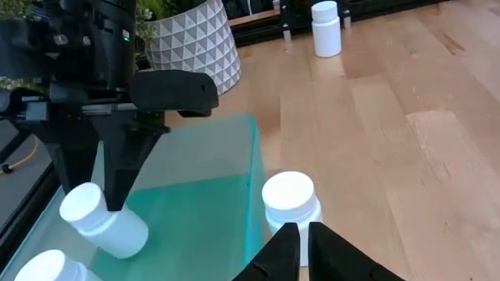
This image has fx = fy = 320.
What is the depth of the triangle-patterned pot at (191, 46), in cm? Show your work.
True span ≈ 12.3 cm
Edges: (152, 67), (233, 41)
Span in pixels = √((233 - 152)² + (67 - 41)²) = 85 px
Depth = focal length · true span / span in pixels = 320 · 12.3 / 85 = 46.3 cm
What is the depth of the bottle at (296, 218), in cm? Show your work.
True span ≈ 3.9 cm
Edges: (268, 223), (321, 214)
Span in pixels = √((321 - 268)² + (223 - 214)²) = 54 px
Depth = focal length · true span / span in pixels = 320 · 3.9 / 54 = 23.1 cm
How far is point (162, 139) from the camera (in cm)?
32.5
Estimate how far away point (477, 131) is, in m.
0.318
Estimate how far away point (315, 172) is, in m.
0.329
